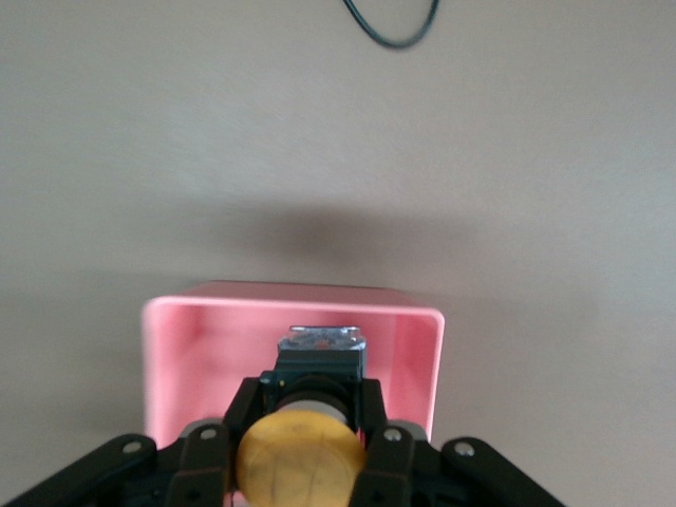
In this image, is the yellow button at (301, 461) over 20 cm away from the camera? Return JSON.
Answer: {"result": false}
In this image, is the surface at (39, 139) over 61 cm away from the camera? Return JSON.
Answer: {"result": false}
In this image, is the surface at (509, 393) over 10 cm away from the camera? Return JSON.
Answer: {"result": true}
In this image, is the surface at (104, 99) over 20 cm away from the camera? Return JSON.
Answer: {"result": true}
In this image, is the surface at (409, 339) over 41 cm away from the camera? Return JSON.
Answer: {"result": false}
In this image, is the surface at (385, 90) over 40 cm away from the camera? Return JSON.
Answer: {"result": false}
